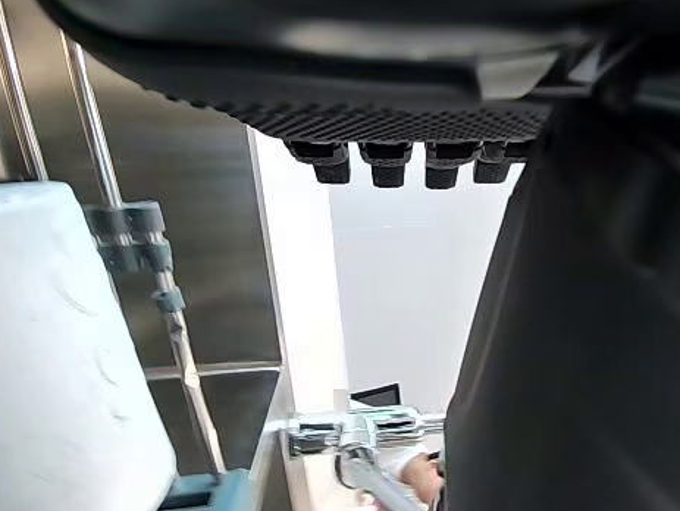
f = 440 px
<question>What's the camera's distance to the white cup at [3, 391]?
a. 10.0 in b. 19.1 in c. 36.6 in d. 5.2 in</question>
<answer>d.</answer>
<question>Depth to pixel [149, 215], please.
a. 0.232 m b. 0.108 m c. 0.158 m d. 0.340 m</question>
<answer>a.</answer>
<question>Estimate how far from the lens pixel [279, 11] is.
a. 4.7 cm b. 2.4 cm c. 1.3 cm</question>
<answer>a.</answer>
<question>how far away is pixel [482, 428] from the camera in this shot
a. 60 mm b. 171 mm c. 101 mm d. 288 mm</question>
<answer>a.</answer>
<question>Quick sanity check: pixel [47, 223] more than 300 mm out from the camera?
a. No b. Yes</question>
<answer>a.</answer>
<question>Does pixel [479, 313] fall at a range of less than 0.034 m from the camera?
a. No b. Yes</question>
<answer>a.</answer>
